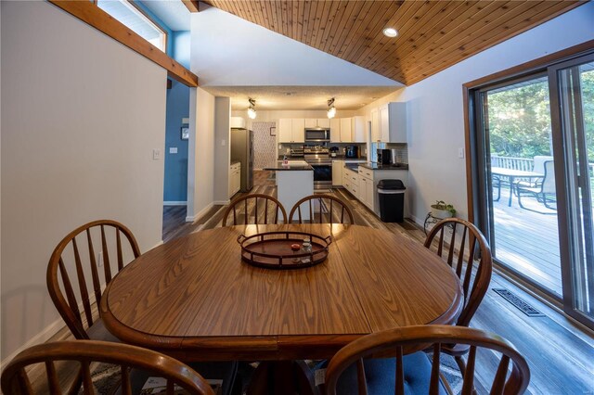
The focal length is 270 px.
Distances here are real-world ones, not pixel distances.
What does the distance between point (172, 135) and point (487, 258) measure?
5.80 m

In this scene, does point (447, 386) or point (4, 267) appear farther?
point (4, 267)

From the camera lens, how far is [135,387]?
33.4 inches

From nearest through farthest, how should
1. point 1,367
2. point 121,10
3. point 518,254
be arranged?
point 1,367 < point 518,254 < point 121,10

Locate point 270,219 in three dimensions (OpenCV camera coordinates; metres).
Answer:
(-0.48, 0.40, 4.85)

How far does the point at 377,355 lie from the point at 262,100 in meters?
6.21

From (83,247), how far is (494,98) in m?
3.98

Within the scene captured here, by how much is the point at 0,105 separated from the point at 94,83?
30.5 inches

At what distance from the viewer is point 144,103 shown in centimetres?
280

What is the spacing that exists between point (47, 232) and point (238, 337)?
1818 millimetres

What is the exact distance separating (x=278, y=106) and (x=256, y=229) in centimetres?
610

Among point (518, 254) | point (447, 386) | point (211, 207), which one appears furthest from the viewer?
point (211, 207)

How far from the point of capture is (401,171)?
460cm

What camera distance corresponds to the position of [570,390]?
1.33 meters

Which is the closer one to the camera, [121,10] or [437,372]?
[437,372]

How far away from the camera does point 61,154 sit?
182 cm

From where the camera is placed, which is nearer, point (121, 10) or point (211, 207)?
point (121, 10)

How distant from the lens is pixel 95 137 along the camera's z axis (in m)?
2.12

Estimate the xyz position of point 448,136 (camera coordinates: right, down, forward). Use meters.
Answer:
(1.91, -0.76, 3.33)

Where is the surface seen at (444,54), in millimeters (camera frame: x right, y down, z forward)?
(1732, -1689, 3123)

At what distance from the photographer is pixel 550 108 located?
6.66 feet

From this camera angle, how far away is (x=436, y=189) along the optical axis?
3715 mm

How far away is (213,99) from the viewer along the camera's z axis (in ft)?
17.4
